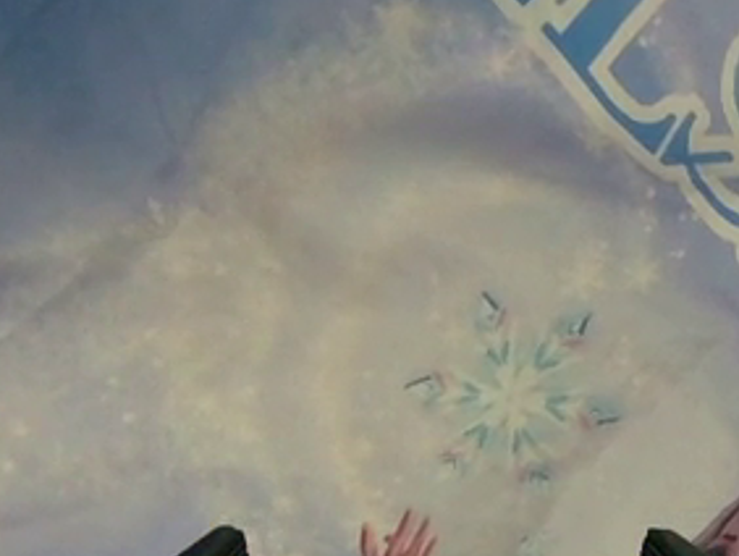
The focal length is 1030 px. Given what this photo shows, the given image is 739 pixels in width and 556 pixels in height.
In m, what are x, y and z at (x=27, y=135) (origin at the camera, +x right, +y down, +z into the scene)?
(-0.076, -0.031, 0.245)

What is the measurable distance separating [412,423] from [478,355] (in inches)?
1.10

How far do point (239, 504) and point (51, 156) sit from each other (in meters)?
0.10

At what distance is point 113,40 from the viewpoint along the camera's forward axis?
0.25 metres

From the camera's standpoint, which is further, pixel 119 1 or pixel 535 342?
pixel 535 342

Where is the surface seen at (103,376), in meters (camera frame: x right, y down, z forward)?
(-0.066, 0.025, 0.263)

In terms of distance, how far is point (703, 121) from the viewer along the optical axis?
1.029ft

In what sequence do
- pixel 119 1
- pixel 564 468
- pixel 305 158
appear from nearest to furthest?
pixel 119 1, pixel 305 158, pixel 564 468

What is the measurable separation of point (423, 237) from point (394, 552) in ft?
0.32

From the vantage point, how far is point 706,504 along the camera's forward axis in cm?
34.8

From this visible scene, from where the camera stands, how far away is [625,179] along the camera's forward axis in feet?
1.01

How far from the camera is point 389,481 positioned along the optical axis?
0.30 metres

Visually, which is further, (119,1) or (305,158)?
(305,158)

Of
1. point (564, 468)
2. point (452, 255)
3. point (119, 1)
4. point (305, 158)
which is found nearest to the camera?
point (119, 1)

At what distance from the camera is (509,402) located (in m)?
0.31

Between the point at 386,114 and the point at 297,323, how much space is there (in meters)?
0.06

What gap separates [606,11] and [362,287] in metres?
0.10

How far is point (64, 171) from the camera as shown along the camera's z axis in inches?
9.82

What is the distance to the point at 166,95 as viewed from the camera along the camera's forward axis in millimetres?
254

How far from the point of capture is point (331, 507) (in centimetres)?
29.8

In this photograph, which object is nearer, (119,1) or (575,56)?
(119,1)

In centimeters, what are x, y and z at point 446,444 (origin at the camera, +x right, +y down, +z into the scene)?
(2.3, 5.0, 30.7)
